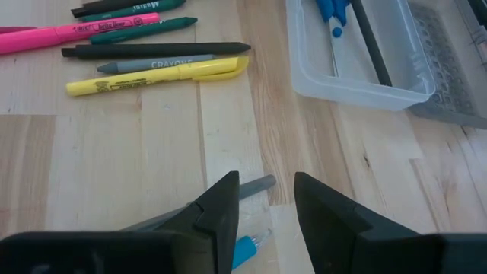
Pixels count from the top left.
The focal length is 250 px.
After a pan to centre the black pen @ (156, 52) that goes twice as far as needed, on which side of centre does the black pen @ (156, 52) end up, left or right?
Right

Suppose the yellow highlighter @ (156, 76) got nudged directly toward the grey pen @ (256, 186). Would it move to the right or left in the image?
Right

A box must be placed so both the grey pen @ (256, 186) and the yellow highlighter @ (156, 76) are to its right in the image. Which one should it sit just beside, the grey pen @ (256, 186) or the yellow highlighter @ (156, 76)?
The yellow highlighter

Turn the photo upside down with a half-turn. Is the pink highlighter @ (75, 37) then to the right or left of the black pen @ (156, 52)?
Right

